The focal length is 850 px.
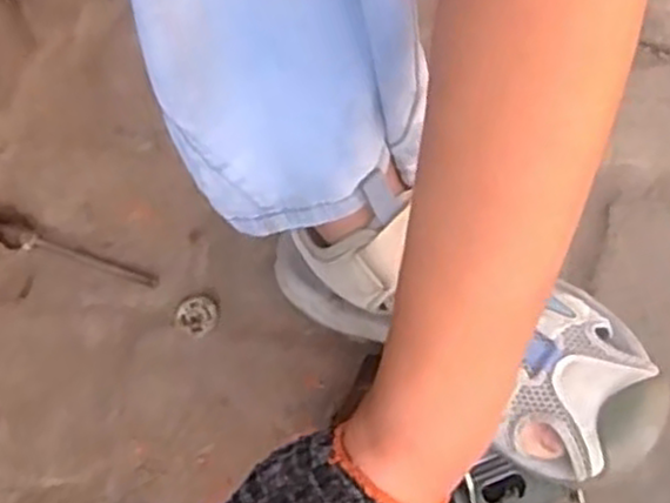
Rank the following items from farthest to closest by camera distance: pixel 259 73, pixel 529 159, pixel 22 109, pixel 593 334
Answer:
pixel 22 109, pixel 593 334, pixel 259 73, pixel 529 159

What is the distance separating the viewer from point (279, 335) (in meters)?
0.575

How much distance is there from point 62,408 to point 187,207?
0.154 m

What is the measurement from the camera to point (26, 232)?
59.7cm

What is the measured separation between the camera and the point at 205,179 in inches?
16.95

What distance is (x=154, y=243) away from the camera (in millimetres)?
601

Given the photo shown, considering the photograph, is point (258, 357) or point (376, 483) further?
point (258, 357)

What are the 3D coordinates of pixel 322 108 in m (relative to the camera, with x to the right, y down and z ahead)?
(-0.006, -0.066, 0.394)

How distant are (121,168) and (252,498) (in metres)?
0.364

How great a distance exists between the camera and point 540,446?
1.408 feet

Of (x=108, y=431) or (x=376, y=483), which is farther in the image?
(x=108, y=431)

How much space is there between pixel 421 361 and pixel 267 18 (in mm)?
143

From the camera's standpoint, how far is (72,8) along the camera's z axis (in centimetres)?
65.5

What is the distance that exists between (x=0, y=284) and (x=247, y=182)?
256mm

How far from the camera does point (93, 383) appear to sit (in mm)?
578

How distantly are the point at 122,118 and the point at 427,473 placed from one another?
1.368ft

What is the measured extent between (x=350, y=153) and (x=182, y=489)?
0.257 m

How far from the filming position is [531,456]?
0.431m

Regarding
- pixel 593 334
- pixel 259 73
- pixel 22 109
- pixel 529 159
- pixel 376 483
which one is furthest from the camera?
pixel 22 109

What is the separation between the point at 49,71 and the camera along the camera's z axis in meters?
0.648

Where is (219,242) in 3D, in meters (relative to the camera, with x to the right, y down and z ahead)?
(-0.079, -0.006, 0.595)

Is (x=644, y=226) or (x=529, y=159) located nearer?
(x=529, y=159)

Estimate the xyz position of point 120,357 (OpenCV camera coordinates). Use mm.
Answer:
(-141, 70, 581)
